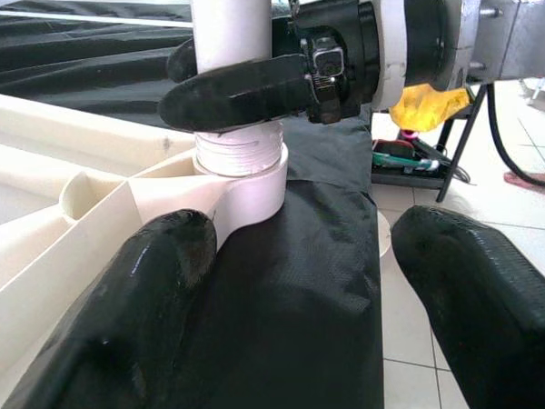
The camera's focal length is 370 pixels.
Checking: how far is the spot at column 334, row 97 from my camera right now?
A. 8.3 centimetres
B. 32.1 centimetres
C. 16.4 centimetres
C
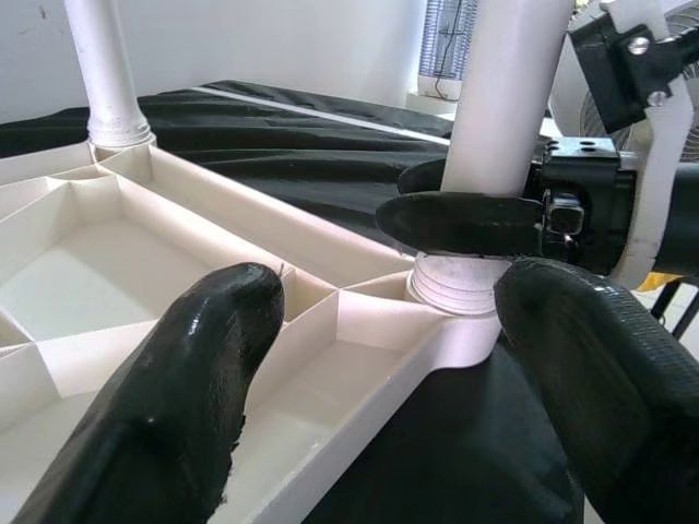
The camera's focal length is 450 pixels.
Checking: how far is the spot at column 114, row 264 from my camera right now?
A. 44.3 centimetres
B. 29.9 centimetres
B
